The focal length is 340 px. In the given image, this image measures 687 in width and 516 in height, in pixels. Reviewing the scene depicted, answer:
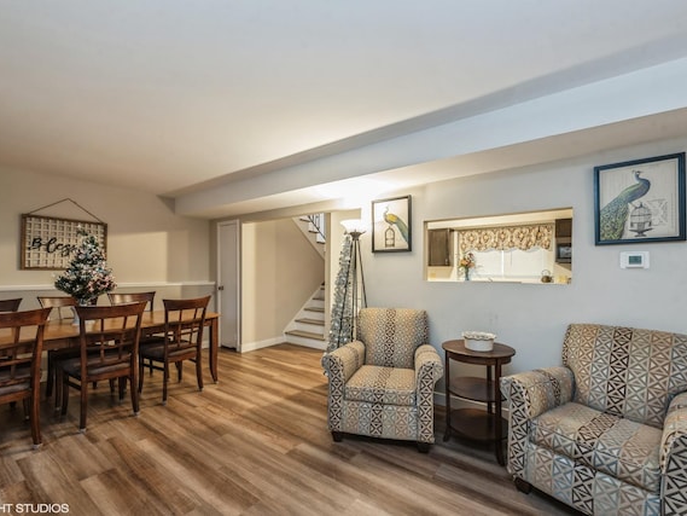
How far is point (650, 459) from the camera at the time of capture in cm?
144

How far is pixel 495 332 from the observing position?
274cm

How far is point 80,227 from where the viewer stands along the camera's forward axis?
4.19m

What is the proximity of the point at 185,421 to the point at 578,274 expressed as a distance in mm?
3250

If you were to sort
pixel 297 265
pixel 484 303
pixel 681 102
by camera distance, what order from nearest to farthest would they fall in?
pixel 681 102, pixel 484 303, pixel 297 265

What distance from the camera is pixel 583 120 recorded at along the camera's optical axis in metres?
1.86

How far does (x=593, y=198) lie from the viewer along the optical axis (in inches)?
90.6

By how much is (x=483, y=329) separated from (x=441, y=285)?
52cm

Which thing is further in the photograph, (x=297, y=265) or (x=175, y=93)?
(x=297, y=265)

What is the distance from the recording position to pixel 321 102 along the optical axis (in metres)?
2.15

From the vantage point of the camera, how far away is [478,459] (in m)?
2.18

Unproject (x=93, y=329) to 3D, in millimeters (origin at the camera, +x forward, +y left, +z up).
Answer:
(2749, 1963, -561)

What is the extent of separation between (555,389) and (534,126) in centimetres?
161

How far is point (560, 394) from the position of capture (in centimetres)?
201

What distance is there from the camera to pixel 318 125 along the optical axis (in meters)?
2.47

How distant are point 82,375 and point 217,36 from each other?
2586 millimetres

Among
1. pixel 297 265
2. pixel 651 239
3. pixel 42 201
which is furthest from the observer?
pixel 297 265

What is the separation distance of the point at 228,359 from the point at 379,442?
288 centimetres

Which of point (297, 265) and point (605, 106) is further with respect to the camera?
point (297, 265)

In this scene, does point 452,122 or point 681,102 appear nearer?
point 681,102

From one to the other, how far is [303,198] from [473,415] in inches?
107

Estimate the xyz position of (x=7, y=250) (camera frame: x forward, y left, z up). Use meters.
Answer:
(3.73, 3.54, 0.08)

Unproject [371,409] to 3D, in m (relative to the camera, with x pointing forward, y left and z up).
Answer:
(2.37, -0.20, -1.06)
